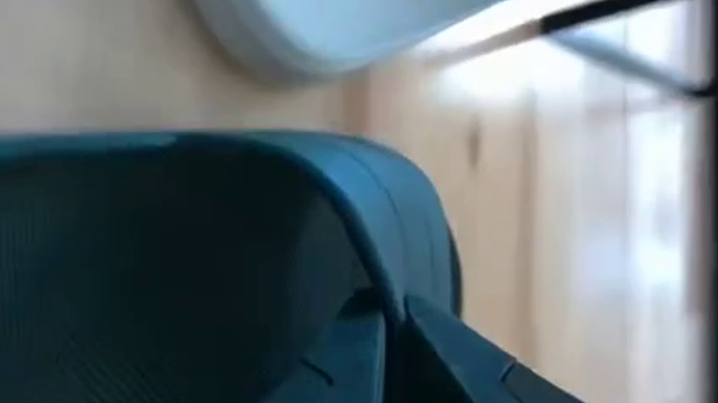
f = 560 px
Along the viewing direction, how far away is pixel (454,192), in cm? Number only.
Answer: 24.5
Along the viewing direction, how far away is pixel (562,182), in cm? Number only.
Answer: 30.0
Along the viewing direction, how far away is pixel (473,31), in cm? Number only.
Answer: 25.7
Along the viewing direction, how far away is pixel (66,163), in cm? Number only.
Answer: 13.9
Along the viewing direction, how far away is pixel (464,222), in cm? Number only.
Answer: 24.8
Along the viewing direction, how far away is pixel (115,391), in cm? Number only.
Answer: 14.0
